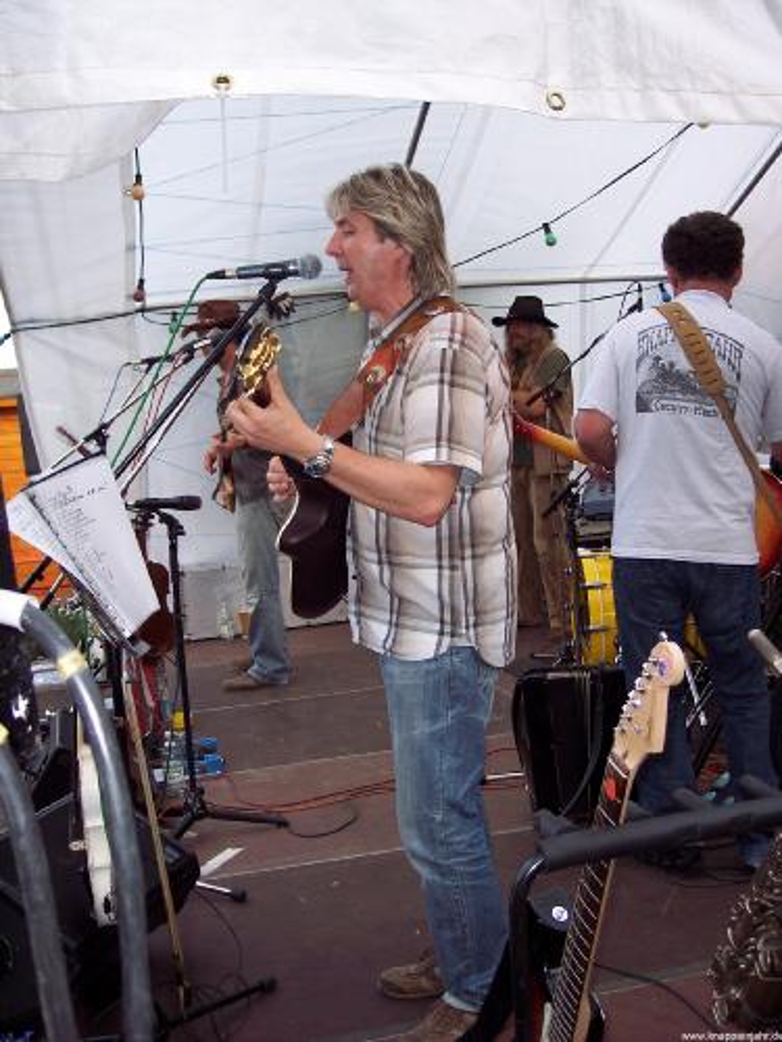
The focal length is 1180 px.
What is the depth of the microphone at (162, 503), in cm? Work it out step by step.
Edge pixels: (132, 504), (202, 502)
True span parallel to the image plane: about 21.7 cm
Apparent span = sqrt((202 - 132)^2 + (504 - 502)^2) = 70 px
Depth = focal length * true span / apparent span = 1180 * 21.7 / 70 = 365.8 cm
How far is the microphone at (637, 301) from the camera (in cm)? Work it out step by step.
Edge pixels: (640, 283), (626, 316)
True span parallel to the image plane: about 17.8 cm
Apparent span = sqrt((640 - 626)^2 + (316 - 283)^2) = 36 px
Depth = focal length * true span / apparent span = 1180 * 17.8 / 36 = 583.4 cm
